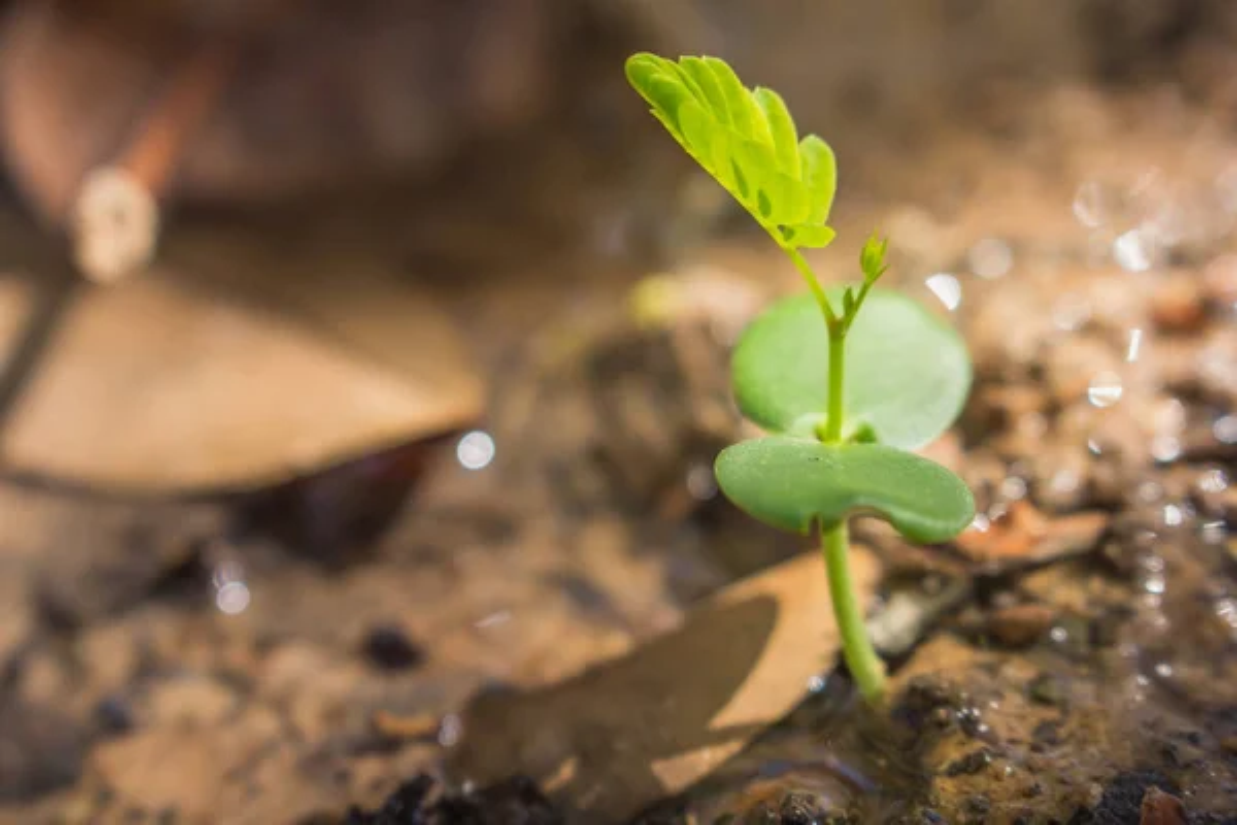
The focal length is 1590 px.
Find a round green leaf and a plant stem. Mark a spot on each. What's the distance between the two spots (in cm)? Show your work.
Round green leaf: at (844, 487), depth ~ 10.7 cm
Plant stem: at (850, 615), depth ~ 12.0 cm
Offset in the image plane ~ 1.1 cm
Depth offset = 12.0 - 10.7 = 1.3 cm
Straight-line distance = sqrt(offset in the image plane**2 + depth offset**2) = sqrt(1.1**2 + 1.3**2) = 1.7 cm
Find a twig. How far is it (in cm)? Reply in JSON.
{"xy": [143, 172], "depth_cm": 20.0}
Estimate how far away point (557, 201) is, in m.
0.220
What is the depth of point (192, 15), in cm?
22.9
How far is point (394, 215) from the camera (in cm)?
22.3
